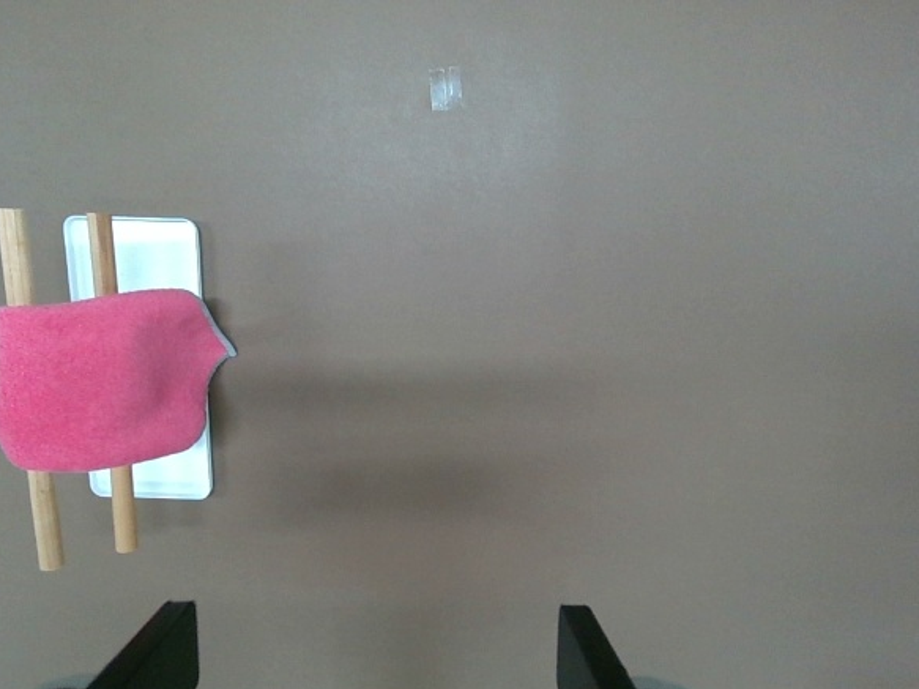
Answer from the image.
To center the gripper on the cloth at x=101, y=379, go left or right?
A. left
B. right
A
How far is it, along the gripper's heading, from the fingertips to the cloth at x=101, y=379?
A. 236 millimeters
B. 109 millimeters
A
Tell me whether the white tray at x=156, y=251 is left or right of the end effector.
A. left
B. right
A
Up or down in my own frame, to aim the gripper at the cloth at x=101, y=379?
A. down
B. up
B
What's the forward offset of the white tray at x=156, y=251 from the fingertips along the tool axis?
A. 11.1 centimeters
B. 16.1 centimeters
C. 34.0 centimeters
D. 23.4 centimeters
C
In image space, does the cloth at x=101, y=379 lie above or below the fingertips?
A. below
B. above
B
